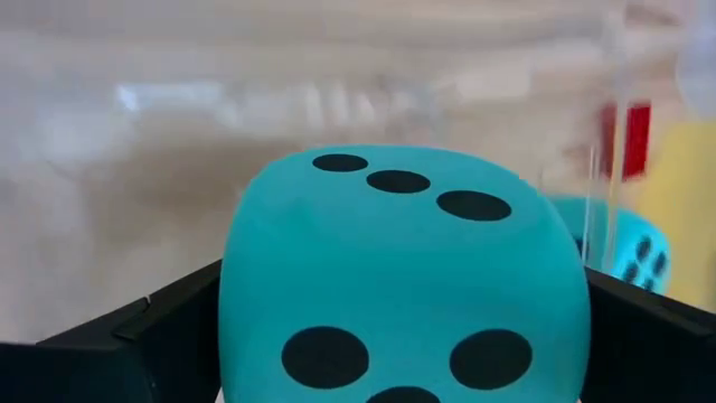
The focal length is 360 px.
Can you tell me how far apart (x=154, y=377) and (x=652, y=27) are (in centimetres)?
43.9

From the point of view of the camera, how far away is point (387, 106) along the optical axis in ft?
0.715

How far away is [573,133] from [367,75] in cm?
19.9

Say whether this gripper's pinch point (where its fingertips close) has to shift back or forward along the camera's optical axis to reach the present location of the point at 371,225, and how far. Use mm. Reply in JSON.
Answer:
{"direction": "back", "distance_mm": 40}

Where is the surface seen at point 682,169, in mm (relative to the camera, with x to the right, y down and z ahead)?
(358, -39, 397)

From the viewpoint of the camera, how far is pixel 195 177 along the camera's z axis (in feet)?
0.583

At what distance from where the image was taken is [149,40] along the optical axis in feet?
0.519

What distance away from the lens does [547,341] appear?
67 millimetres

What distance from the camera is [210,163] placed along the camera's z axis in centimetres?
18.0

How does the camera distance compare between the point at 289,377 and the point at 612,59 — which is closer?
the point at 289,377

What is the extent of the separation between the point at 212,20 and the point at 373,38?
8.5 centimetres

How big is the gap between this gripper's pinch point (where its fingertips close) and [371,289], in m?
0.047

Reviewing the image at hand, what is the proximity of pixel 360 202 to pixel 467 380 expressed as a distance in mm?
39

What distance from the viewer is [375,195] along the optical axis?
0.080 meters

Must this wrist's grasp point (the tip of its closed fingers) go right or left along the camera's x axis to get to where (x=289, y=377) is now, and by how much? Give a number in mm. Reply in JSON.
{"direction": "left", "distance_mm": 23}

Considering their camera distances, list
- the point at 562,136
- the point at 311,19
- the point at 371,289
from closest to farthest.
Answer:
the point at 371,289 < the point at 311,19 < the point at 562,136

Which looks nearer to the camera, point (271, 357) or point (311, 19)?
point (271, 357)

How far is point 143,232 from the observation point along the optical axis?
0.565ft

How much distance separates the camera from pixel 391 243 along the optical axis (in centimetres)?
6.6

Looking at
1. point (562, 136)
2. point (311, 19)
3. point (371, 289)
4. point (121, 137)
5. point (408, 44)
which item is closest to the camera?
point (371, 289)

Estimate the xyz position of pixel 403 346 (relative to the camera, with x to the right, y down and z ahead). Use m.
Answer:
(0.008, 0.025, 0.065)

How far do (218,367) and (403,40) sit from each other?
0.644 ft

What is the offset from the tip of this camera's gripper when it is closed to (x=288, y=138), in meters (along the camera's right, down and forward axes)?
(-0.049, -0.055, 0.085)

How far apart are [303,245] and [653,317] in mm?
65

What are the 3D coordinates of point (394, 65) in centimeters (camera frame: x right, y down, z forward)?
(2.0, -8.3, 21.4)

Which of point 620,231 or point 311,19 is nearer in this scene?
point 311,19

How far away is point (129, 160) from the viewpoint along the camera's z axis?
0.164 m
